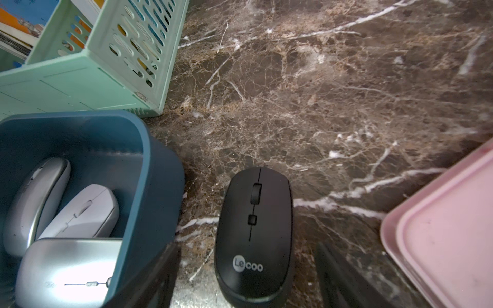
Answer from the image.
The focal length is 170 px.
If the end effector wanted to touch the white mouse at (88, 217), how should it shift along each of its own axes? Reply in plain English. You'd move 6.0 in left, 1.5 in down and 2.4 in forward.
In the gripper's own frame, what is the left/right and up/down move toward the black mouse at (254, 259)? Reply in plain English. Adjust 0.2 in right and 0.8 in down.
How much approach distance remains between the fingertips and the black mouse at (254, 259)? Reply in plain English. The black mouse at (254, 259) is 0.4 in ahead.
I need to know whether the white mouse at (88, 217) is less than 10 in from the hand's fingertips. yes
